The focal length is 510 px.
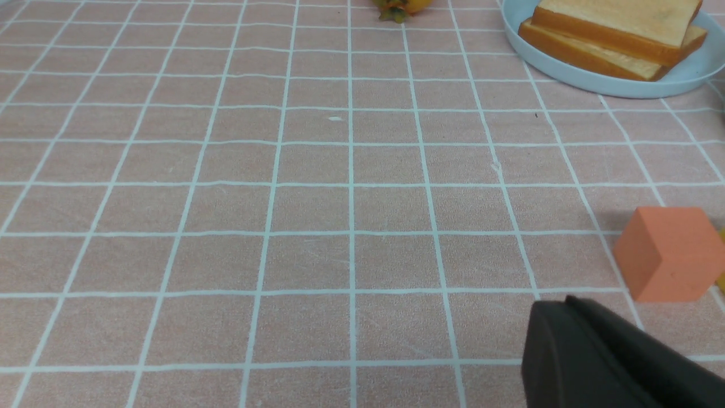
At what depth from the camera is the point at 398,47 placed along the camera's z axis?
42.9 centimetres

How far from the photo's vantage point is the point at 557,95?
39.3cm

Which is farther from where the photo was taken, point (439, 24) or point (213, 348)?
point (439, 24)

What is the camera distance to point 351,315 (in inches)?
10.01

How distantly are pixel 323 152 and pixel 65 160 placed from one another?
16.0cm

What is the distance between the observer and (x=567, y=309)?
107 millimetres

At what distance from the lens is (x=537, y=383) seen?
0.342 ft

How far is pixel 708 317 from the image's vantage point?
263 mm

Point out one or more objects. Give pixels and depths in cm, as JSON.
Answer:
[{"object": "orange block", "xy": [668, 255], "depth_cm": 24.5}]

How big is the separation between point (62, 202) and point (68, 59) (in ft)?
0.521

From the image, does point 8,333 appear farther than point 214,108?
No

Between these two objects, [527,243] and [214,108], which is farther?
[214,108]

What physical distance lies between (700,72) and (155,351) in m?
0.435

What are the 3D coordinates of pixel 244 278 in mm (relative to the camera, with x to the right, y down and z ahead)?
(-63, 35, 266)

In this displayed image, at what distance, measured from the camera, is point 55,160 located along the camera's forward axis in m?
0.319

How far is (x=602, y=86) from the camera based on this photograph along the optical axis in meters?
0.387

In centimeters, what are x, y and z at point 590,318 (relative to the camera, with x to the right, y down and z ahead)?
(4.5, 2.2, 10.2)

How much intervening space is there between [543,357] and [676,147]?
1.054ft
